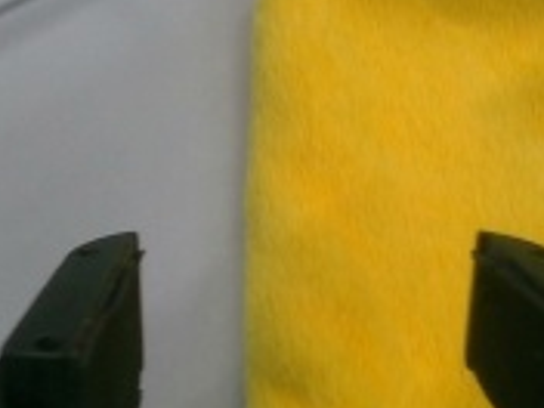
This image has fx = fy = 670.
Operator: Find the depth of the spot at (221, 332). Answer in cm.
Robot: 16.3 centimetres
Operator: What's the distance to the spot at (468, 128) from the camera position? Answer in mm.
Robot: 191 millimetres
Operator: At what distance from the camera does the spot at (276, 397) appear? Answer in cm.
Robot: 14.7 centimetres
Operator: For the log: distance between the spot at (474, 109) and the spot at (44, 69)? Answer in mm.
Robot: 126 millimetres
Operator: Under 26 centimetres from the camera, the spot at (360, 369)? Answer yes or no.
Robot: Yes
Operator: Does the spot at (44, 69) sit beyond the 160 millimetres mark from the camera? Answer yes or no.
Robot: Yes
